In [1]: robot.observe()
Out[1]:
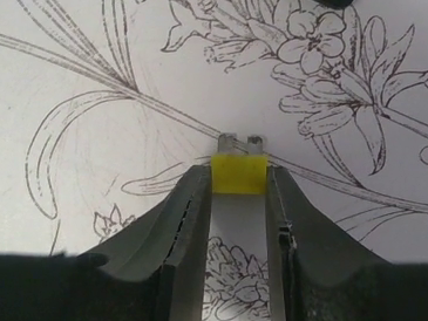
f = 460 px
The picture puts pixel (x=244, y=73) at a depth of 15.0 centimetres.
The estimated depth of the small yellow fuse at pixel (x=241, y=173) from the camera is 14.7 centimetres.
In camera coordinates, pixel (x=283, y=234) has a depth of 9.1 centimetres.
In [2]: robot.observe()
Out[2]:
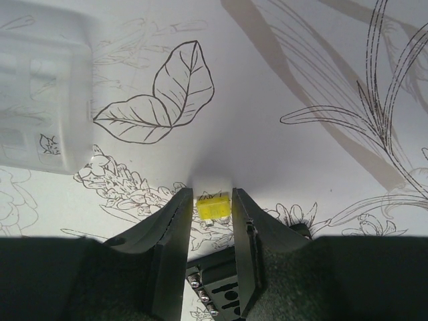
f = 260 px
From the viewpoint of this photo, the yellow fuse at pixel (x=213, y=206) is 15.0 centimetres away.
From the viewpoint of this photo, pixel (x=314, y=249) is 3.8 centimetres away.
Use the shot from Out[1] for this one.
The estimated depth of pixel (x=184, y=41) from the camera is 15.0 centimetres.
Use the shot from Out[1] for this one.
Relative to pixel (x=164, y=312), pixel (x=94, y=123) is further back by 9.2 centimetres.
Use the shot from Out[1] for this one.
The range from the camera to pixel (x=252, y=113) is 15.2 centimetres.
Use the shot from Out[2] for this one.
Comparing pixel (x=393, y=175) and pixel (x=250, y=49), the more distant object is pixel (x=393, y=175).
